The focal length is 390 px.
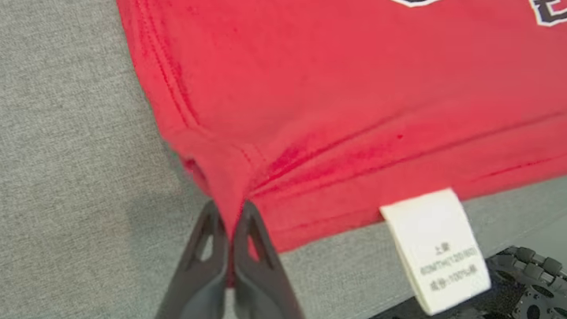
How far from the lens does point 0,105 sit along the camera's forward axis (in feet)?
0.541

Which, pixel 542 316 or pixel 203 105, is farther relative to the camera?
pixel 542 316

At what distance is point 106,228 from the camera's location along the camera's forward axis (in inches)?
7.19

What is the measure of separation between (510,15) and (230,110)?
191 mm

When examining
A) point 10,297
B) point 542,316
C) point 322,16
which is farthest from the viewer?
point 542,316

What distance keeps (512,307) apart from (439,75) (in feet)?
1.344

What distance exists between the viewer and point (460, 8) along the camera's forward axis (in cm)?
25.4

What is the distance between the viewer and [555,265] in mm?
519

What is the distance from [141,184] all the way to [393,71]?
0.150 meters

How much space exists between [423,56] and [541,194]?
0.507 feet

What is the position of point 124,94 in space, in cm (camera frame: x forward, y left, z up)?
(18.8, 8.1, 3.4)

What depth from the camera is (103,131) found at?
0.183 m

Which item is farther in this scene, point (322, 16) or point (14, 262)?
point (322, 16)

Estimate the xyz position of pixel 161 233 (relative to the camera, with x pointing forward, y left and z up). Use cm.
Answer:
(19.4, 6.4, -3.9)

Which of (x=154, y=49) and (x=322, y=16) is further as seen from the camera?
(x=322, y=16)

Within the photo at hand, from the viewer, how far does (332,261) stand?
0.238 metres

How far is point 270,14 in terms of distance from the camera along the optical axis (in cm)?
21.5

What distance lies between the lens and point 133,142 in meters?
0.189

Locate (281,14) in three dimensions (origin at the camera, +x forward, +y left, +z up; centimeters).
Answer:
(21.7, 0.2, 7.8)

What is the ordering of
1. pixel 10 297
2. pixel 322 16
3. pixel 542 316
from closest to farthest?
pixel 10 297
pixel 322 16
pixel 542 316

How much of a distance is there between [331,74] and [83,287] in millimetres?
172

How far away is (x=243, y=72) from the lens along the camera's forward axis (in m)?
0.203

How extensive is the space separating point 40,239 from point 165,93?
0.315 feet
